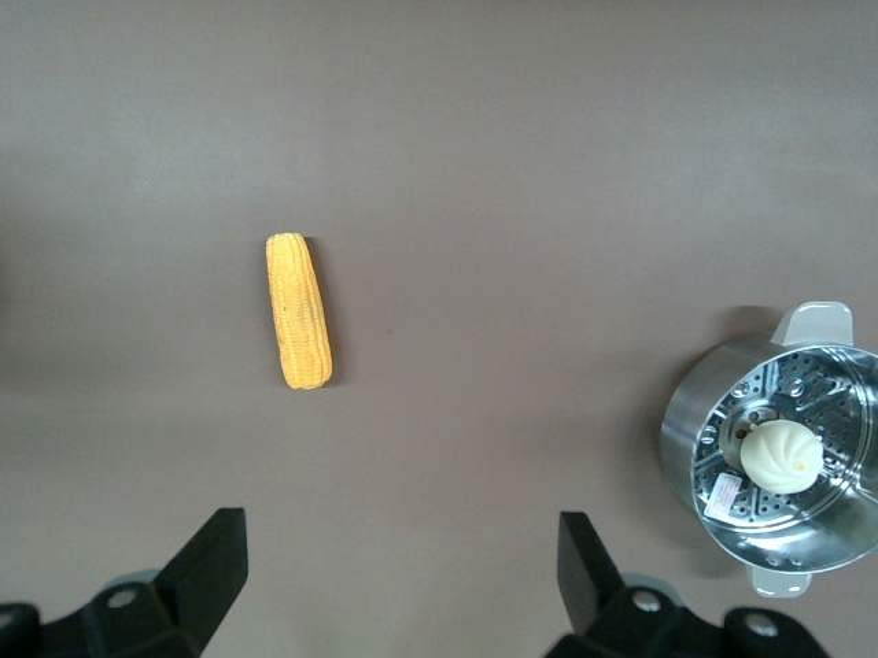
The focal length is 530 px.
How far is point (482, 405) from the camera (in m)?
0.581
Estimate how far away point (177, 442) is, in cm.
58.2
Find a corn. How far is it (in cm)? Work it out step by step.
Pixel: (297, 307)
Edge pixels: (284, 233), (310, 388)
Span in pixels = √((310 − 284)² + (388 − 233)²) = 157 px
True span ≈ 15.5 cm
Distance from the camera = focal length × true span / span in pixels = 530 × 15.5 / 157 = 52.3 cm
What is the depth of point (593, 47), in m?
0.516
